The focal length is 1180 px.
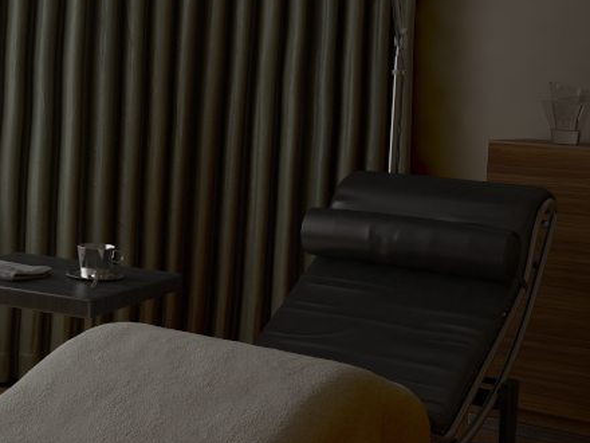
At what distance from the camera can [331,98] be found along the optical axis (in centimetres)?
406

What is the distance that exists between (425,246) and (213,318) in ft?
4.12

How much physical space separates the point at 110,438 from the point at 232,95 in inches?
83.1

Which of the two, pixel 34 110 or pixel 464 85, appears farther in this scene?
pixel 464 85

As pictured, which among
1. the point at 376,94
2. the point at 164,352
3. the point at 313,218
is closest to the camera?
the point at 164,352

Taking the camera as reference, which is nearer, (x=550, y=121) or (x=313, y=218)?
(x=313, y=218)

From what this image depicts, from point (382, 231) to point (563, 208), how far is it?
2.63ft

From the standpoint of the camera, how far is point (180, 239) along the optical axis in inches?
158

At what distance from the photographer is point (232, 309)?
4194 millimetres

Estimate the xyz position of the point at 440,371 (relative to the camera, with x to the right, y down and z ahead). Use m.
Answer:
(0.33, 0.34, 2.86)

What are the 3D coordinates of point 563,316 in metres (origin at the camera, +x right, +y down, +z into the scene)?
(0.79, 0.28, 3.72)

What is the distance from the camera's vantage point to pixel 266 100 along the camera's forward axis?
13.2ft

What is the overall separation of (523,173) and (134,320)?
1.35 m

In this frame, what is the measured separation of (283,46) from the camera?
4.08m

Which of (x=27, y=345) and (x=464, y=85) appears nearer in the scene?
(x=27, y=345)

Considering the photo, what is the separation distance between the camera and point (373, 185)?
11.0 ft

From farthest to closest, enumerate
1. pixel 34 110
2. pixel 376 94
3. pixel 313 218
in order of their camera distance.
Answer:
pixel 376 94 → pixel 34 110 → pixel 313 218

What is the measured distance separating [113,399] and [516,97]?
7.91 feet

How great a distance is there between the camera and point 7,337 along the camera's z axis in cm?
382

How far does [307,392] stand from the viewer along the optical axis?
7.04 ft

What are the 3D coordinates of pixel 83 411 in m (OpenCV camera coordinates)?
(-0.38, 0.34, 2.15)

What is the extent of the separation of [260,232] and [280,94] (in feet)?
1.57

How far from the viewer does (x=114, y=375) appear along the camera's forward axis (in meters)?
2.25
